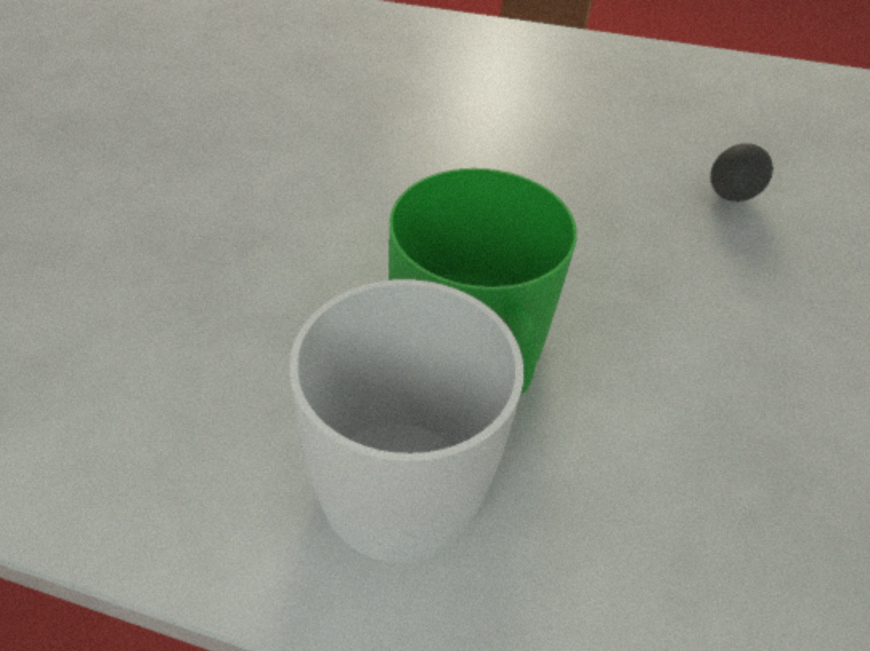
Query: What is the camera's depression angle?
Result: 47°
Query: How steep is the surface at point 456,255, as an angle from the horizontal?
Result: 89°
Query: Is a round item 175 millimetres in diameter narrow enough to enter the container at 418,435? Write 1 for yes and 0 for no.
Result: 0
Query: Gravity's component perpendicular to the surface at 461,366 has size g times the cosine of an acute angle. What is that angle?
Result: 88°
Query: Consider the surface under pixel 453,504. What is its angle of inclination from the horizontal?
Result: 88°
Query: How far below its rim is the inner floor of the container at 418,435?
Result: 100 millimetres
